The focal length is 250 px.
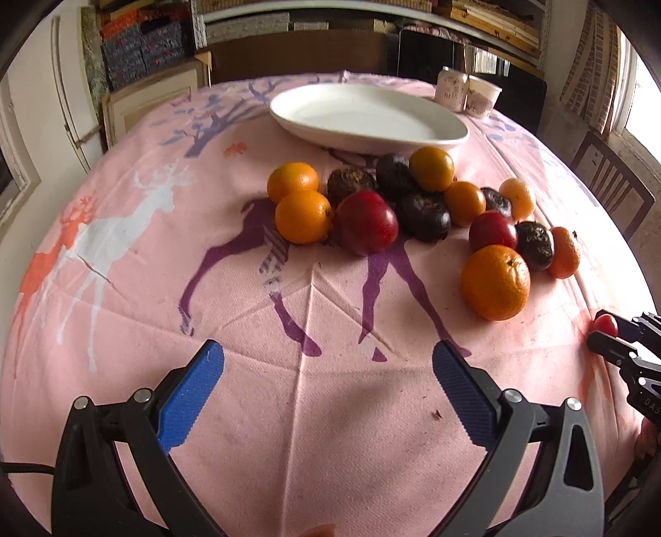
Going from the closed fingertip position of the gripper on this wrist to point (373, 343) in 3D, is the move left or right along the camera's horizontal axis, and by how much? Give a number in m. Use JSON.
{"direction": "right", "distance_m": 0.025}

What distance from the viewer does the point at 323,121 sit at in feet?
0.952

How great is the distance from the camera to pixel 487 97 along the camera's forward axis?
0.336 metres

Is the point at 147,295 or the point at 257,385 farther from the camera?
the point at 147,295

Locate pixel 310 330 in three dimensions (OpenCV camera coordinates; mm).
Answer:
(-9, 32, 136)

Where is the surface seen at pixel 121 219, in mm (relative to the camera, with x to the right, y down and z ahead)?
(-202, -51, 186)

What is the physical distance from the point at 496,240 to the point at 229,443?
0.649ft

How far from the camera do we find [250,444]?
3.82 inches

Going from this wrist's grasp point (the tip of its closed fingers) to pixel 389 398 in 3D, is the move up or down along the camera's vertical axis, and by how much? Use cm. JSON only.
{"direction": "down", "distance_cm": 2.8}

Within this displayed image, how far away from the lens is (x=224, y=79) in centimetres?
86.2

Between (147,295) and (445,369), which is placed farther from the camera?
(147,295)

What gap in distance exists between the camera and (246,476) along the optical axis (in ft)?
0.285

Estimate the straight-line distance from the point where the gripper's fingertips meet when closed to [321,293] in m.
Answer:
0.030

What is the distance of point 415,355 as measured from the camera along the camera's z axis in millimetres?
126

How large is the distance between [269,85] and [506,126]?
52.0cm

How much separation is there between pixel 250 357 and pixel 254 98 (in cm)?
47.1

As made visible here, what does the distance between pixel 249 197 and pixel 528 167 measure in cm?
39.0

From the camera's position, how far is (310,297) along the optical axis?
149mm

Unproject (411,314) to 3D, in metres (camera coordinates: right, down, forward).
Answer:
(0.049, 0.025, 0.143)

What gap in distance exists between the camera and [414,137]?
275 mm

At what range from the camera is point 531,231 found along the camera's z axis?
0.142m

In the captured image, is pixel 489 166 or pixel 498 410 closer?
pixel 498 410

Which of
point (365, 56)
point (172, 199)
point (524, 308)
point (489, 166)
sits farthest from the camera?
point (365, 56)

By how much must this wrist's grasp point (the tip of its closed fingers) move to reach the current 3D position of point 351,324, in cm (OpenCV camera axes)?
(1.4, -0.6, 0.8)

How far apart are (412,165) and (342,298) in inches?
4.58

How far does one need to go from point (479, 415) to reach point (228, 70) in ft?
4.408

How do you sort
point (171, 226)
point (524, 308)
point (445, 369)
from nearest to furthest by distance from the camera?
point (445, 369), point (524, 308), point (171, 226)
